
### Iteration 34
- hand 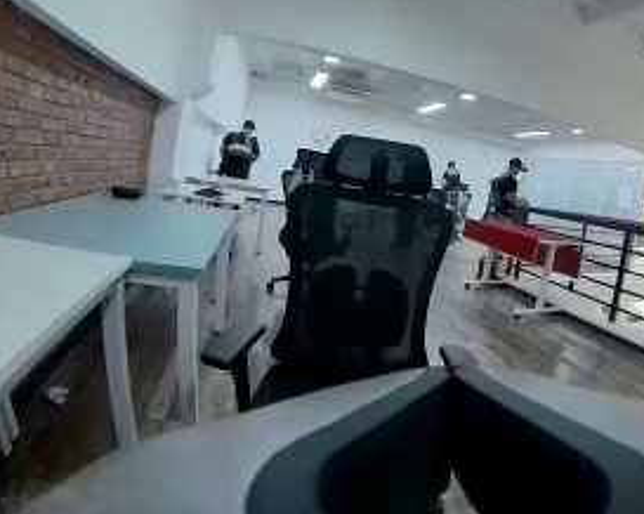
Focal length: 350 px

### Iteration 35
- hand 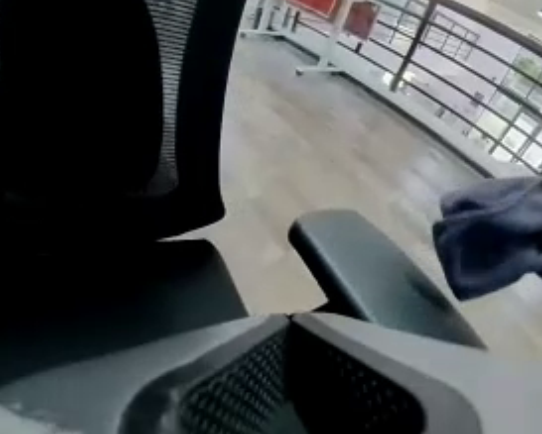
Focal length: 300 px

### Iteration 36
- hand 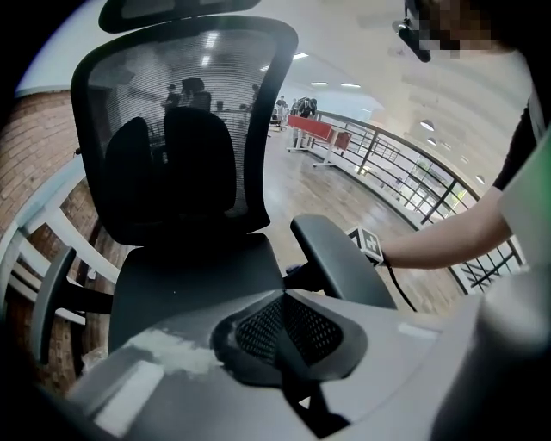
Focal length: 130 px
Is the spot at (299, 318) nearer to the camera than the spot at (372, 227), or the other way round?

The spot at (299, 318).

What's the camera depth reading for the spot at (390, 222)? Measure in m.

About 1.45m.

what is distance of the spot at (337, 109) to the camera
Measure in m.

About 2.91m.

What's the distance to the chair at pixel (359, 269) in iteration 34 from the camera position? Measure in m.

About 1.13m.

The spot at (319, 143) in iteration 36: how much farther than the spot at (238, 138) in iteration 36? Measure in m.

About 2.50m.

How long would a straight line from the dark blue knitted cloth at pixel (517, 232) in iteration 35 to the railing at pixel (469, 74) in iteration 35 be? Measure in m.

About 2.59m.

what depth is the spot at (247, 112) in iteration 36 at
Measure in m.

About 0.20m.

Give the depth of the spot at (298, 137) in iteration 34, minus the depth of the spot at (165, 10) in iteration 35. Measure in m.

5.27m.

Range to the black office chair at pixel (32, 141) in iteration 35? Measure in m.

About 0.22m.

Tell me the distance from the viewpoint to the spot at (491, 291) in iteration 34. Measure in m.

About 3.53m.

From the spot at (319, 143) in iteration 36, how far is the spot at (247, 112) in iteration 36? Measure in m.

About 3.22m.

